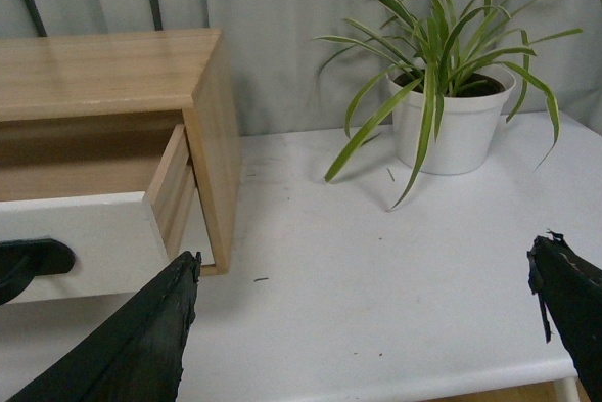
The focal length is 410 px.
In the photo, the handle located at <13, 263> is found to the left of the gripper.
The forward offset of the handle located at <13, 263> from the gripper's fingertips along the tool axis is 98mm.
